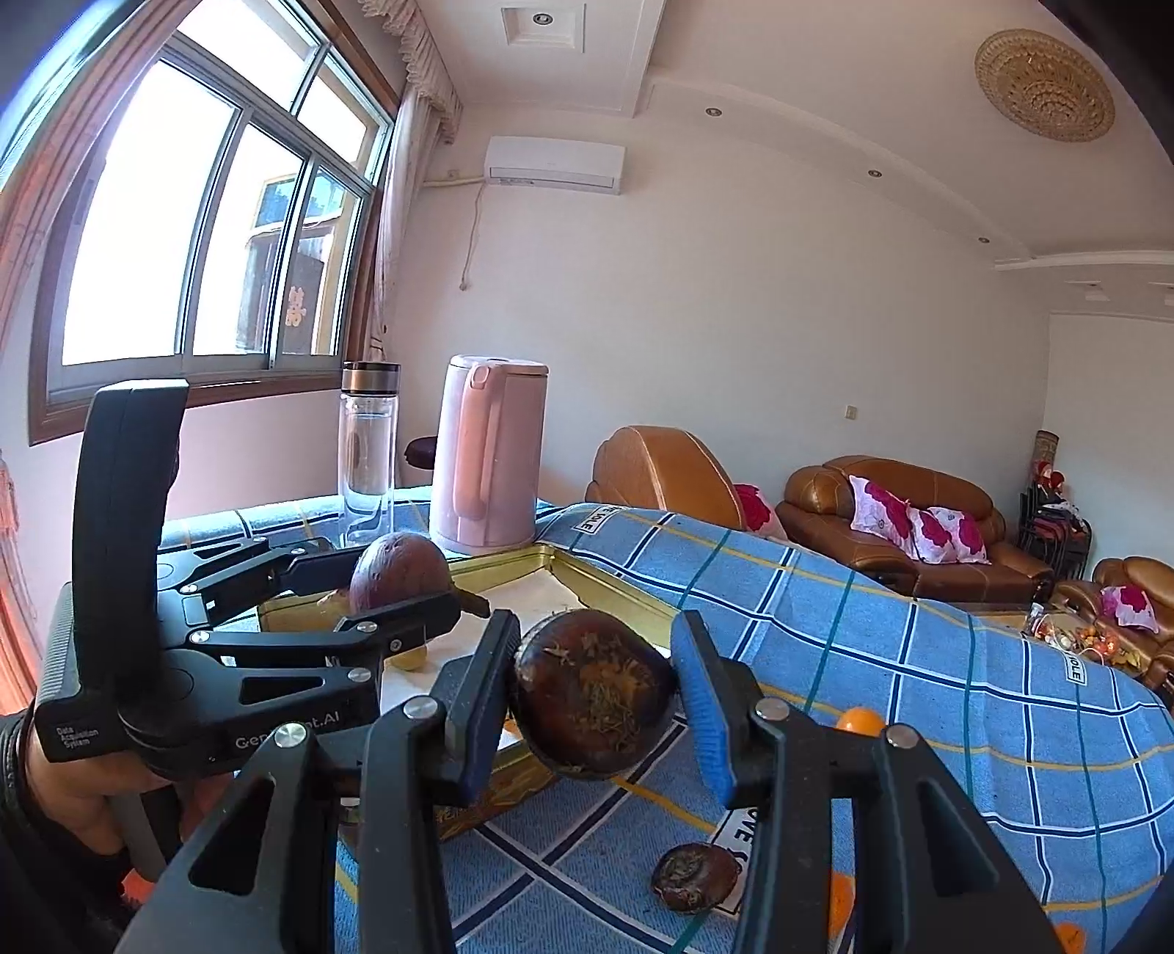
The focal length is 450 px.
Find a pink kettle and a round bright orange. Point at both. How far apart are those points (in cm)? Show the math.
Pink kettle: pixel (495, 398), depth ≈ 44.4 cm
Round bright orange: pixel (858, 720), depth ≈ 25.0 cm
Offset across the image ≈ 38.5 cm
Depth offset = 44.4 - 25.0 = 19.4 cm
Straight-line distance = √(offset across the image² + depth offset²) = √(38.5² + 19.4²) = 43.1 cm
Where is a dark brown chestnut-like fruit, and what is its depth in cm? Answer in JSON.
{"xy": [593, 690], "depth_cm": 9.4}
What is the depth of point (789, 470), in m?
2.64
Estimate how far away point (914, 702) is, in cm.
28.6
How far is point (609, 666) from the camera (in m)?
0.10
